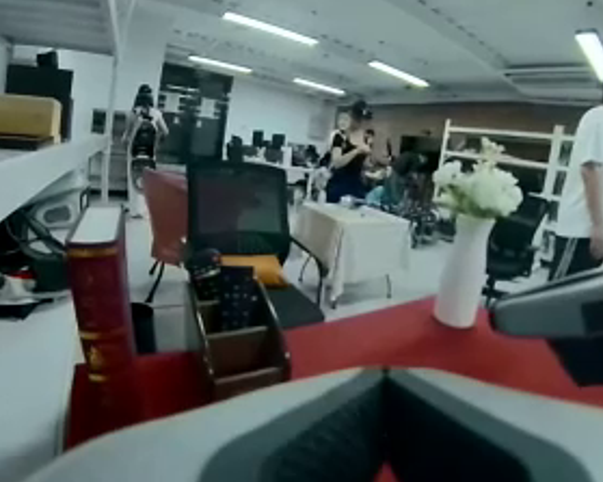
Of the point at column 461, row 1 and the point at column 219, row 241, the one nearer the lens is the point at column 219, row 241.
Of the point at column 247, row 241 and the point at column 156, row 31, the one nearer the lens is the point at column 247, row 241.
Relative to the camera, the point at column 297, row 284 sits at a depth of 264 centimeters.
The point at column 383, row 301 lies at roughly 246 centimeters from the camera.
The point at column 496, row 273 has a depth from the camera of 223 centimeters.
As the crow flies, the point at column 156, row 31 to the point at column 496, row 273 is 563 centimeters.
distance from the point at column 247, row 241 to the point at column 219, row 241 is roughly 13 centimeters
